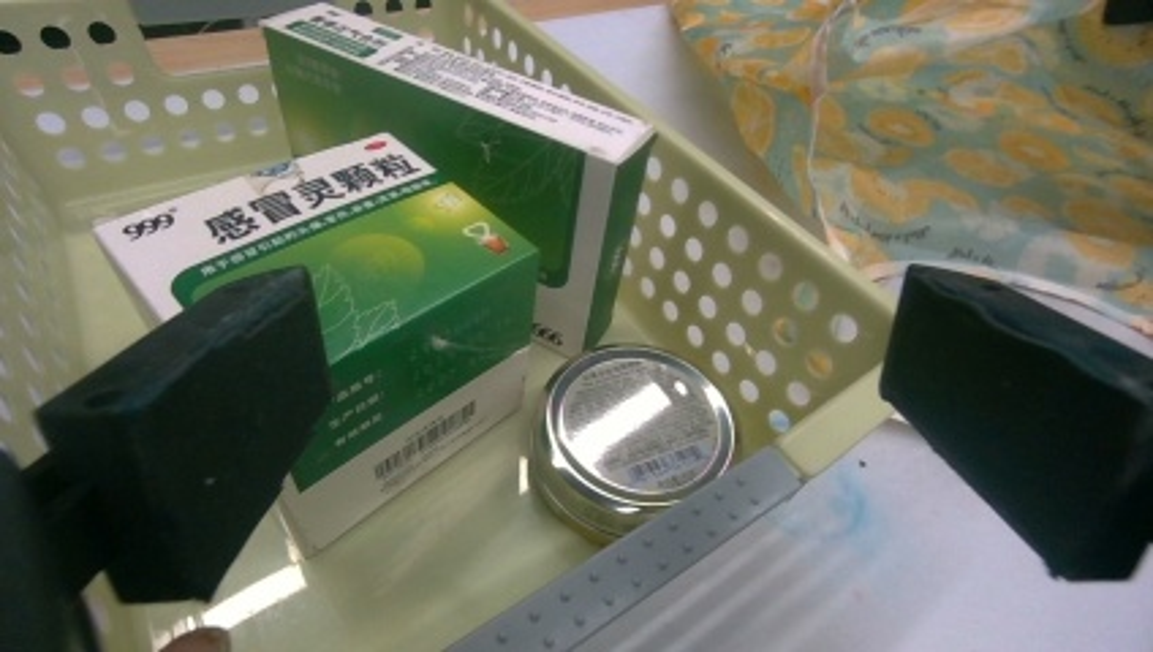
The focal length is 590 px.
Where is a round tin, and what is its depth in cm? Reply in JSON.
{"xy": [634, 441], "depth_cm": 18.9}
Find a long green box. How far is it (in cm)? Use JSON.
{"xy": [422, 267], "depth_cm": 15.3}
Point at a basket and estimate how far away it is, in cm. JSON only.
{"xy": [121, 131], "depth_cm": 25.6}
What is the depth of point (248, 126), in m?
0.284
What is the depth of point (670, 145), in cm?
20.8
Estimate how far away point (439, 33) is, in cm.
30.6
